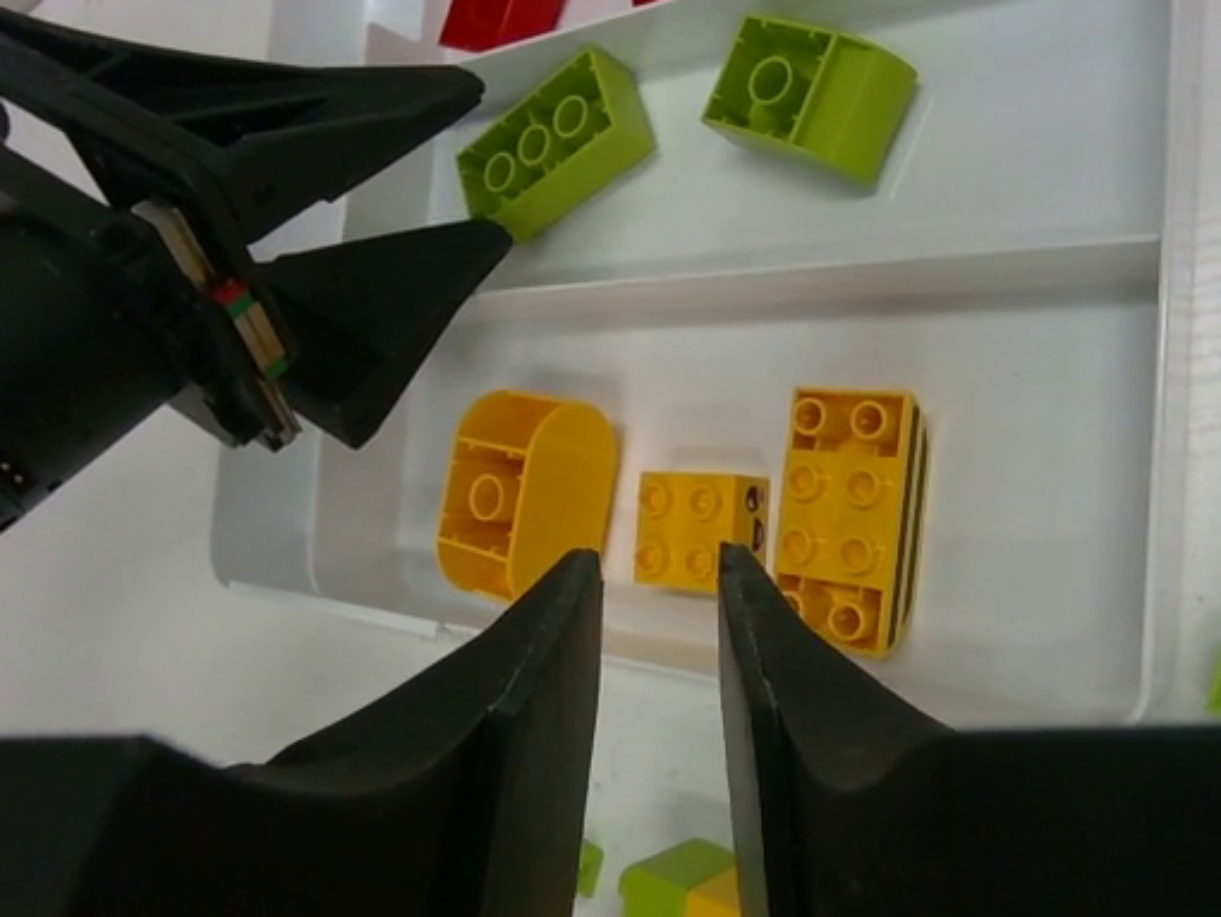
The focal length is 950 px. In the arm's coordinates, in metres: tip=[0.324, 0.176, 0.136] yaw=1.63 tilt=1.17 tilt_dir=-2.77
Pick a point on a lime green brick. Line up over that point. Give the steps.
Lime green brick: pixel (657, 882)
Where the gripper would land: (901, 586)
Error right in the image ≈ -0.067 m
Error up in the image ≈ -0.073 m
Image right, in the arm's axes = (cos(yaw), sin(yaw)) = (cos(1.63), sin(1.63)) = (-0.059, 0.998)
Image up, in the arm's axes = (-sin(yaw), cos(yaw)) = (-0.998, -0.059)
Move = error right × image right + error up × image up = -0.067 × (-0.059, 0.998) + (-0.073) × (-0.998, -0.059) = (0.077, -0.063) m
New position = tip + move = (0.324, 0.176) + (0.077, -0.063) = (0.401, 0.113) m
Length of the move = √(0.077² + (-0.063)²) = 0.099 m
Lined up before the move (within 0.02 m)? 0.099 ≥ 0.02, so no
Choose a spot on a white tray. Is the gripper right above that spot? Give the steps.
White tray: pixel (1009, 276)
Where the gripper would land: (901, 586)
Error right in the image ≈ 0.031 m
Error up in the image ≈ 0.070 m
Image right, in the arm's axes = (cos(yaw), sin(yaw)) = (cos(1.63), sin(1.63)) = (-0.059, 0.998)
Image up, in the arm's axes = (-sin(yaw), cos(yaw)) = (-0.998, -0.059)
Move = error right × image right + error up × image up = 0.031 × (-0.059, 0.998) + 0.070 × (-0.998, -0.059) = (-0.072, 0.027) m
New position = tip + move = (0.324, 0.176) + (-0.072, 0.027) = (0.252, 0.203) m
Length of the move = √((-0.072)² + 0.027²) = 0.077 m
Lined up (within 0.02 m)? 0.077 ≥ 0.02, so no
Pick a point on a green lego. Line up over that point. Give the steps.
Green lego: pixel (578, 132)
Where the gripper would land: (901, 586)
Error right in the image ≈ -0.088 m
Error up in the image ≈ 0.138 m
Image right, in the arm's axes = (cos(yaw), sin(yaw)) = (cos(1.63), sin(1.63)) = (-0.059, 0.998)
Image up, in the arm's axes = (-sin(yaw), cos(yaw)) = (-0.998, -0.059)
Move = error right × image right + error up × image up = -0.088 × (-0.059, 0.998) + 0.138 × (-0.998, -0.059) = (-0.133, -0.096) m
New position = tip + move = (0.324, 0.176) + (-0.133, -0.096) = (0.191, 0.080) m
Length of the move = √((-0.133)² + (-0.096)²) = 0.164 m
Lined up before the move (within 0.02 m)? 0.164 ≥ 0.02, so no
